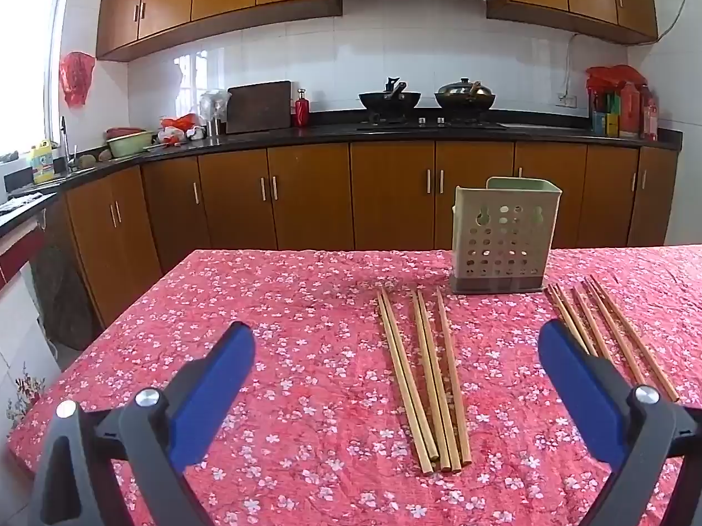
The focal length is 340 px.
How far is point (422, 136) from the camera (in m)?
1.48
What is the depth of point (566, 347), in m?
0.09
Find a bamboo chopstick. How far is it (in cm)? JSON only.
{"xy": [441, 309], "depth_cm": 40.3}
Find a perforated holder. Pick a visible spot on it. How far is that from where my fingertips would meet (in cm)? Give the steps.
Where the fingertips would meet: pixel (398, 319), depth ≈ 13.1 cm
Perforated holder: pixel (503, 224), depth ≈ 40.9 cm
Ahead = object depth - fingertip depth = 40.9 - 13.1 = 27.8 cm
Right of the fingertips ≈ 13.0 cm
Down from the fingertips ≈ -4.1 cm
Distance = √(ahead² + right² + down²) = √(27.8² + 13.0² + (-4.1)²) = 31.0 cm
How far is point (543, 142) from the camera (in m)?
1.51
